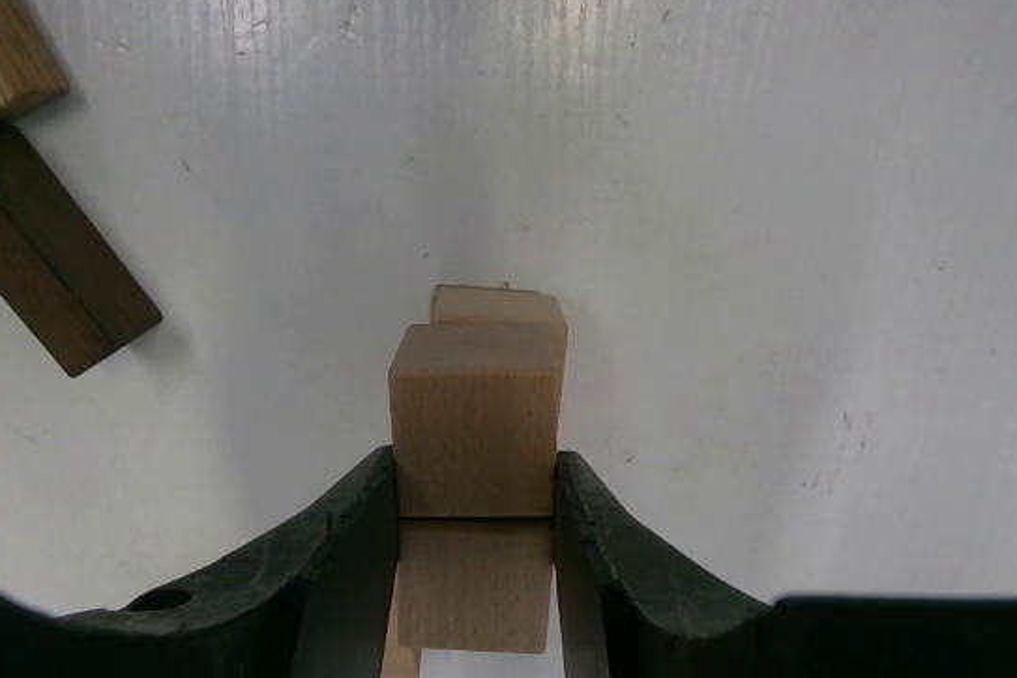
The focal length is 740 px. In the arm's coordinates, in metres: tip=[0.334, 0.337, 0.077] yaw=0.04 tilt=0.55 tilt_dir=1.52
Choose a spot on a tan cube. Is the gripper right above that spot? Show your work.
Tan cube: pixel (474, 388)
Where the gripper would land: (477, 465)
Gap right in the picture: about 0.000 m
Gap up in the picture: about 0.021 m
Picture right, in the arm's axes = (cos(yaw), sin(yaw)) = (cos(0.04), sin(0.04)) = (0.999, 0.040)
Picture up, in the arm's axes = (-sin(yaw), cos(yaw)) = (-0.040, 0.999)
Move = gap right * picture right + gap up * picture up = 0.000 * (0.999, 0.040) + 0.021 * (-0.040, 0.999) = (-0.001, 0.021) m
Target = tip + move = (0.334, 0.337) + (-0.001, 0.021) = (0.333, 0.358) m
Length of the move = sqrt((-0.001)^2 + 0.021^2) = 0.021 m
Lined up (within 0.02 m)? 0.021 >= 0.02, so no
